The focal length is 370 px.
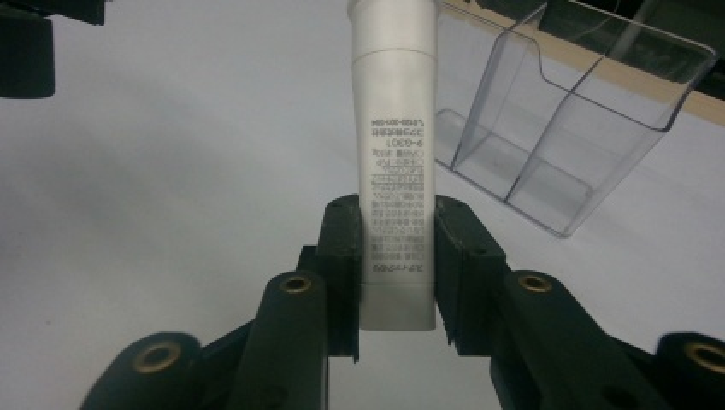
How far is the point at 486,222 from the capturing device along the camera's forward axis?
0.23 metres

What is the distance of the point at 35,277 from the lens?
0.613 feet

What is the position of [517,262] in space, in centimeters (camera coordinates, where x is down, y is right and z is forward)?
(3.3, 8.9, 21.3)

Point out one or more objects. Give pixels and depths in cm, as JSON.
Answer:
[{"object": "white tube", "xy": [394, 154], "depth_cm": 8.1}]

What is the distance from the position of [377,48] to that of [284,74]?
0.837 ft

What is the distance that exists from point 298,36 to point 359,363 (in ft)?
0.99

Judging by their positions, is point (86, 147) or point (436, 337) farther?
point (86, 147)

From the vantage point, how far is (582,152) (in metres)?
0.18

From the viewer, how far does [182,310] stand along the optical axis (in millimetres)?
183

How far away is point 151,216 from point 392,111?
189 mm

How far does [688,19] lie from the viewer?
47.59 inches

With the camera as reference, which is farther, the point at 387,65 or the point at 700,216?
the point at 700,216

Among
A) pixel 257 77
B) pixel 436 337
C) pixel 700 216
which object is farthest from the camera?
pixel 257 77

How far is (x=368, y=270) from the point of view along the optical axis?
83mm

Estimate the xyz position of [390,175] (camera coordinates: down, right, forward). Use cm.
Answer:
(-0.6, 0.6, 8.0)

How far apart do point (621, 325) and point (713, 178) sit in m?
0.16

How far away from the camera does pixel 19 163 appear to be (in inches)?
9.14

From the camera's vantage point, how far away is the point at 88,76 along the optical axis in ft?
0.96
